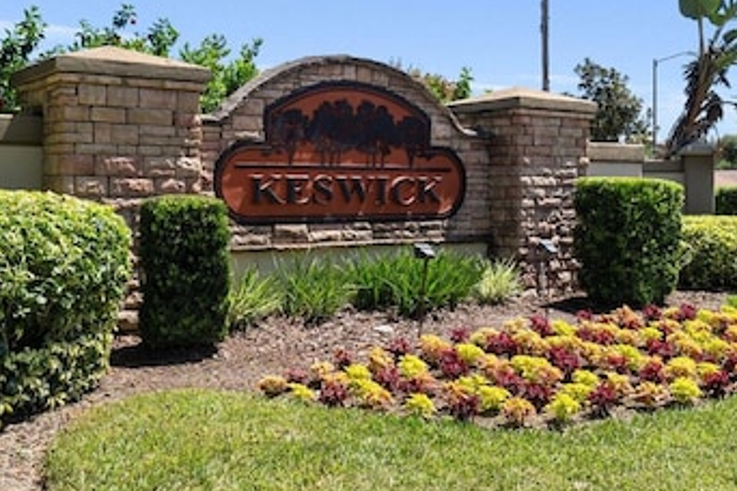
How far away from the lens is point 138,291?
7.44m

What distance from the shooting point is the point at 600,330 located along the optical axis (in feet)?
24.6

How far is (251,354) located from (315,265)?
1680 mm

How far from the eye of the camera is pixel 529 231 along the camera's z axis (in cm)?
1023

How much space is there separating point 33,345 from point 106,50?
125 inches

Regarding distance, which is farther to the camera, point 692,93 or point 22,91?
point 692,93

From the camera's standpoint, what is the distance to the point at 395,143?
9.43 meters

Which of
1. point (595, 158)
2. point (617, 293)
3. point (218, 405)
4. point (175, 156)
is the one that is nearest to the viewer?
point (218, 405)

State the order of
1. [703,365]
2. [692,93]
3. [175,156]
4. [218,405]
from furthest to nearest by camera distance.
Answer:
[692,93] → [175,156] → [703,365] → [218,405]

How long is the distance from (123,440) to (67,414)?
0.95 meters

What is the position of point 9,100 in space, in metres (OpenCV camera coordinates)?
(-3.95, -1.60, 9.71)

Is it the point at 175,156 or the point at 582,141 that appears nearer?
the point at 175,156

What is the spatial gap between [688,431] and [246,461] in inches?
95.9

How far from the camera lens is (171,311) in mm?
6832

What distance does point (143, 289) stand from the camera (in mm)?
6931

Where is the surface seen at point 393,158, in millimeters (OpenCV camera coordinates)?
(261, -929, 9440)

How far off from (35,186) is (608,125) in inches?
1310

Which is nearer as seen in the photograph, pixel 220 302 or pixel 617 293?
pixel 220 302

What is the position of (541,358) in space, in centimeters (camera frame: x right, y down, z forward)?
(126, 82, 657)

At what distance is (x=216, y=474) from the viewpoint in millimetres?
4153

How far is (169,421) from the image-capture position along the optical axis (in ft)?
16.4

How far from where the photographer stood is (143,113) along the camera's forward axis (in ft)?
24.8

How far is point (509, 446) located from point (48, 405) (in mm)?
2824
